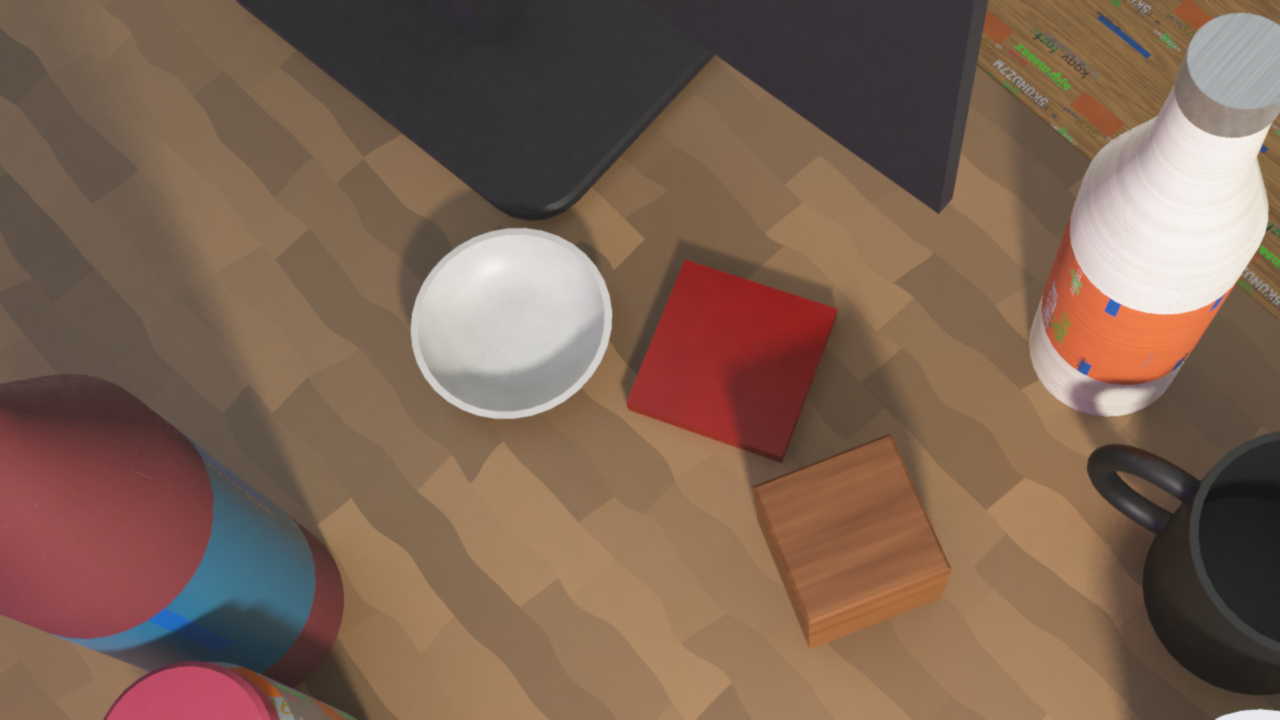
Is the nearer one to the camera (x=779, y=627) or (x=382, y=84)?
(x=779, y=627)

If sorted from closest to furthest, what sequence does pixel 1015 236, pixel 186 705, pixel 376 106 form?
pixel 186 705 < pixel 1015 236 < pixel 376 106

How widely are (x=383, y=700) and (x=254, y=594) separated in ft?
0.340

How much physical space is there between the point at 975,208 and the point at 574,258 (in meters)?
0.172

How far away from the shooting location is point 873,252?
2.231ft

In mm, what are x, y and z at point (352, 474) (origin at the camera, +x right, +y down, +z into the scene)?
(-121, 48, 672)

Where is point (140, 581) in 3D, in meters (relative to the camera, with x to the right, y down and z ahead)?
(-0.150, 0.066, 0.480)

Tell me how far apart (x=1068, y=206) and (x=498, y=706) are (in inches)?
12.40

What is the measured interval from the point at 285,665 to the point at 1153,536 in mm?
342

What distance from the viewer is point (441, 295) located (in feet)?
2.232

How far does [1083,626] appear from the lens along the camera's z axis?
61.9cm

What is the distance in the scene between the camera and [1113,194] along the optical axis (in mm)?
510

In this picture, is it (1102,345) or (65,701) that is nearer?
(1102,345)

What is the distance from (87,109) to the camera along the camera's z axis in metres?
0.745

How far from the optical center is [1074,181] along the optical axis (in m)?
0.681

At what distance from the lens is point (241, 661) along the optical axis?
0.583 meters

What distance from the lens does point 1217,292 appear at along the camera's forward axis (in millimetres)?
529
